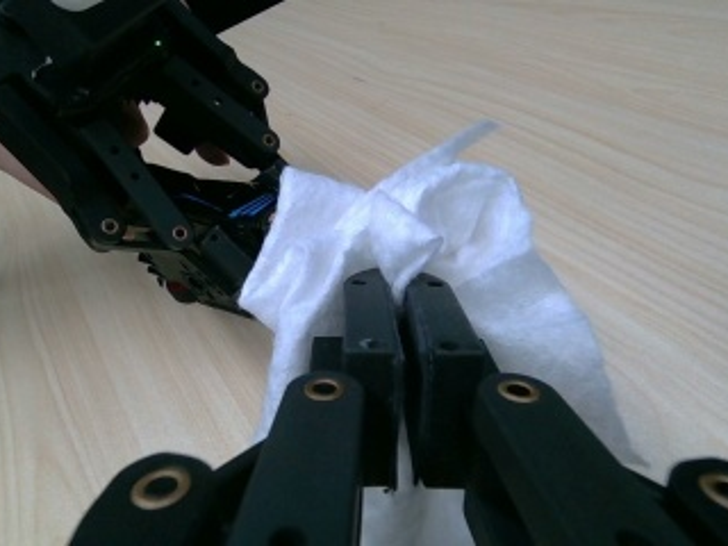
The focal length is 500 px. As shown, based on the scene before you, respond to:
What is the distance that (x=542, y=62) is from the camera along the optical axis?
1.073ft

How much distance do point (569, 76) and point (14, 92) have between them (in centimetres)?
29.3

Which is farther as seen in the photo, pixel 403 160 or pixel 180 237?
pixel 403 160

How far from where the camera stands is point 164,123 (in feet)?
0.67

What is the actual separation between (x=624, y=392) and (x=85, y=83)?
20.4 centimetres

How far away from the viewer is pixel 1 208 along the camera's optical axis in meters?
0.35

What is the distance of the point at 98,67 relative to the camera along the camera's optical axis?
15.4cm

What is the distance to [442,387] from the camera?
0.07 m

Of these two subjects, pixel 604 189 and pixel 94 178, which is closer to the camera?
pixel 94 178

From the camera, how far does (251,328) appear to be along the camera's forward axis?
0.735 feet

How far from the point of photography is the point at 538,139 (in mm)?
273

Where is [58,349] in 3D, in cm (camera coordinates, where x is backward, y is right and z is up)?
(-24.1, -15.4, -3.8)

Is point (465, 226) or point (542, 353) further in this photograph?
point (465, 226)

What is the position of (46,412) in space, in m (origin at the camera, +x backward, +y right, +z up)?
(-0.215, -0.143, -0.063)

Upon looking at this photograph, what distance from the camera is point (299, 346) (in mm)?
106

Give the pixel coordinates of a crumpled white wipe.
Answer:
[428, 226]

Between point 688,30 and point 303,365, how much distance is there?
34.5 cm

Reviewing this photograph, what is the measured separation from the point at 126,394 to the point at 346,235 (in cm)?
15.1

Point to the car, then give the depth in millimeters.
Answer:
[230,203], 188 millimeters
